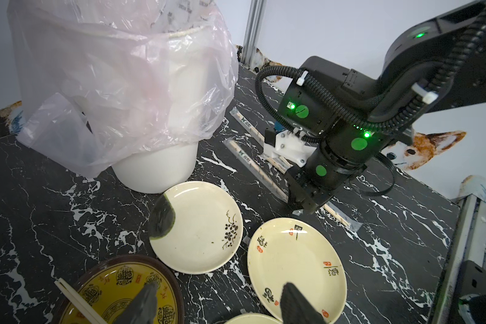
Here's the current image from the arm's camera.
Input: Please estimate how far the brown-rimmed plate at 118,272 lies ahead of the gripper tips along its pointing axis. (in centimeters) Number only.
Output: 14
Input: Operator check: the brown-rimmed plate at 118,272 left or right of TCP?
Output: left
